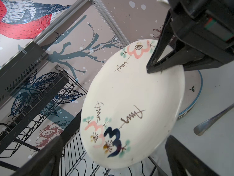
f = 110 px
Input: how much distance between gripper fingers and the metal spoon located at 231,105
Give it in inches. A rough figure will do. Digits only.
Output: 11
